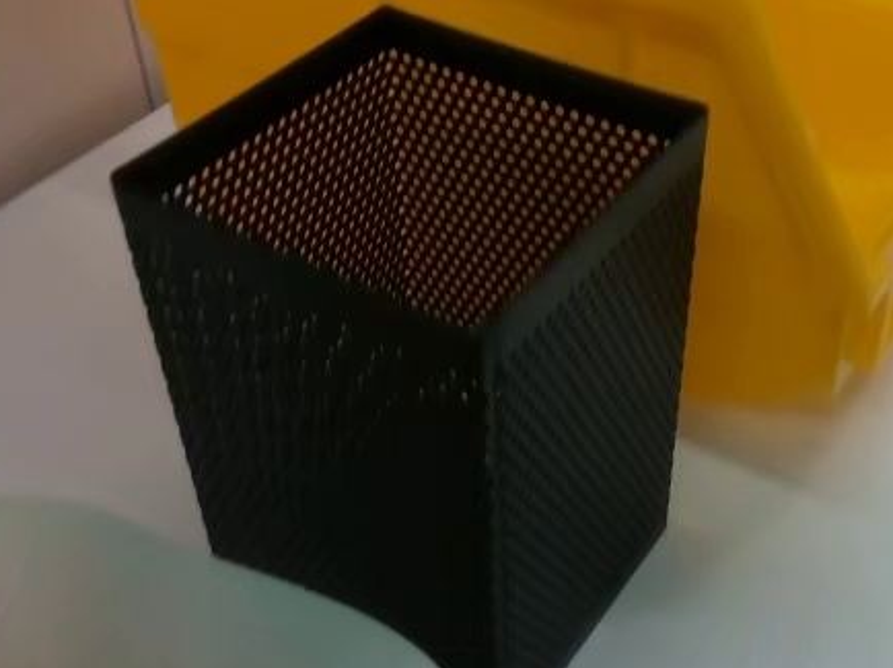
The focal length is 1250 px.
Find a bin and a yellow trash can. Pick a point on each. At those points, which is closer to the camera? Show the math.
Bin: at (414, 251), depth ≈ 27.5 cm
Yellow trash can: at (859, 15), depth ≈ 35.6 cm
Compare the depths: 27.5 < 35.6
Answer: bin
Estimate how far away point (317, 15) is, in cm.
29.5
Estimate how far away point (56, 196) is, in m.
0.39
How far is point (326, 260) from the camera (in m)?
0.25
